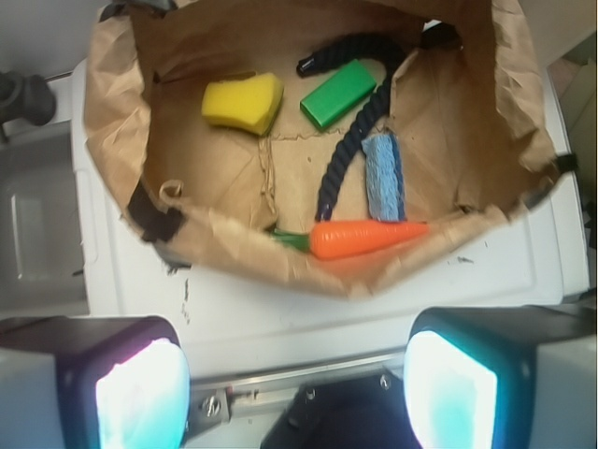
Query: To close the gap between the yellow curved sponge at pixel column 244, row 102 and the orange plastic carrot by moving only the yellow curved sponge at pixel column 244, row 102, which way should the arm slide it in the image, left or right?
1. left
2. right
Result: 2
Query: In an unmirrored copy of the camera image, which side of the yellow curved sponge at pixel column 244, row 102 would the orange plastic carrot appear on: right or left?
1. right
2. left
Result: 1
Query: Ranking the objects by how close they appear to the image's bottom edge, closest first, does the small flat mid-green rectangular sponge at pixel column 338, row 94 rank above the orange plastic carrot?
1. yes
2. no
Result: 2
